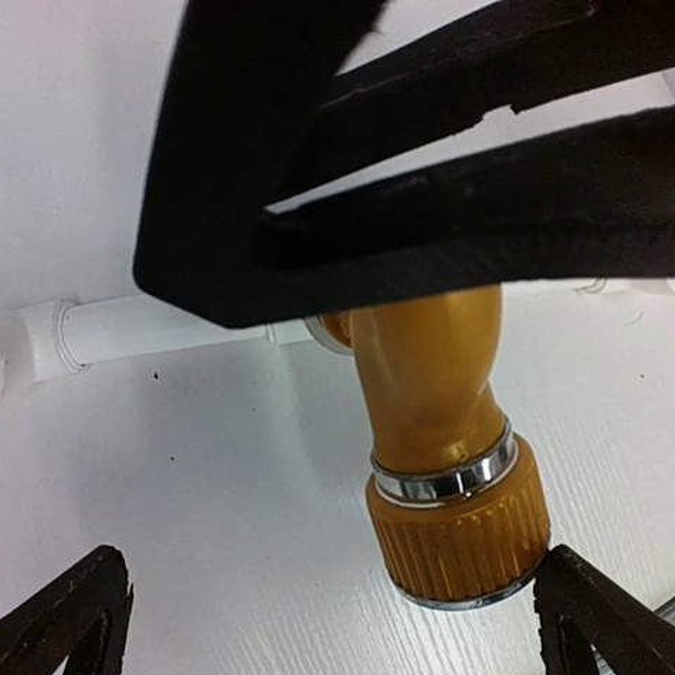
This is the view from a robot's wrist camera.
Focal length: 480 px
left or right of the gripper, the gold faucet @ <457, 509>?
right
